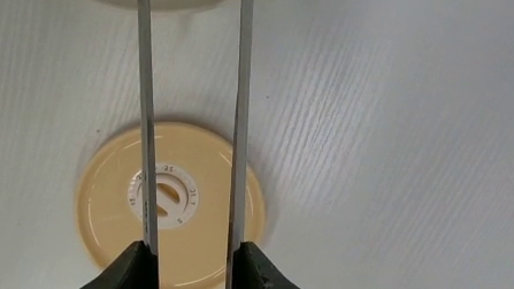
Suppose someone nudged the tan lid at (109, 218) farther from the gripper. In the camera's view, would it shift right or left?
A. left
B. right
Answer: A.
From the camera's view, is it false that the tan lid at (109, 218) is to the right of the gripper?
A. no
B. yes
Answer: B.
